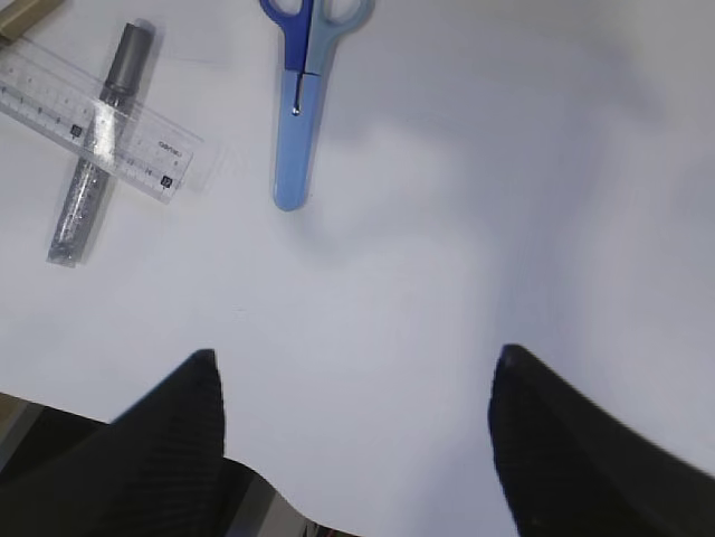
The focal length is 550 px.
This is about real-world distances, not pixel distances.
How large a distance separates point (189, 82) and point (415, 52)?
115mm

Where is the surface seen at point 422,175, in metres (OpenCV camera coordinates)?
(0.032, -0.037, 0.281)

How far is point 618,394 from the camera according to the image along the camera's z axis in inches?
11.62

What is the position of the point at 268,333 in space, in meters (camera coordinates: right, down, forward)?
(-0.050, 0.048, 0.305)

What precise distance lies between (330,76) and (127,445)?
226mm

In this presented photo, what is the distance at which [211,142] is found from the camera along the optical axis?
0.29m

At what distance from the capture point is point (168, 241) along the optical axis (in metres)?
0.30

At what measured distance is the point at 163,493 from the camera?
87mm

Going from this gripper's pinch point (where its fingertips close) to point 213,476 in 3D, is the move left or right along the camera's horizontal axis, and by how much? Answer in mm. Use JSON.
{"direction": "left", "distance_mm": 29}

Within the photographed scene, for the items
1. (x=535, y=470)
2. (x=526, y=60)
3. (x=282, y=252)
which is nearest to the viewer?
(x=535, y=470)

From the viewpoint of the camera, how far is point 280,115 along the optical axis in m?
0.28

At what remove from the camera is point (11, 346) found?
12.53 inches

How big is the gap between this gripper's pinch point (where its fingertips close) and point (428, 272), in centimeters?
17.4

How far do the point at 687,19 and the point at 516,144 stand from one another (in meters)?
0.09

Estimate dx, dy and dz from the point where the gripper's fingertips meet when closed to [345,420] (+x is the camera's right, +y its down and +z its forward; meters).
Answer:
(-0.007, 0.072, 0.190)

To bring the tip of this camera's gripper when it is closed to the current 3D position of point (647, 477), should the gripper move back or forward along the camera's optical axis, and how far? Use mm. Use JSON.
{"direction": "back", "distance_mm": 50}

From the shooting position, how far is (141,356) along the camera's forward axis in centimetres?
31.3

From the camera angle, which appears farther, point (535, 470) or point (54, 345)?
point (54, 345)

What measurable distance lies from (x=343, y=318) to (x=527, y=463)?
0.20 m

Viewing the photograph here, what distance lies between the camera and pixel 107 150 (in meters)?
0.28

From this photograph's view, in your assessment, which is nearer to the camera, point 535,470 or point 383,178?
point 535,470

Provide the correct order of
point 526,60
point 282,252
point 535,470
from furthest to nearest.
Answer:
point 282,252 → point 526,60 → point 535,470

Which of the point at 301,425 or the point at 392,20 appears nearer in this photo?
the point at 392,20

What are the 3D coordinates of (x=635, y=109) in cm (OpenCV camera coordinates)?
(13.2, -6.7, 26.6)

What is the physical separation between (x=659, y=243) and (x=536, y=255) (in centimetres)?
6.0

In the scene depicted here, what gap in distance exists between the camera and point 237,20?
0.895ft

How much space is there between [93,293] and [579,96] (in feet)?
0.91
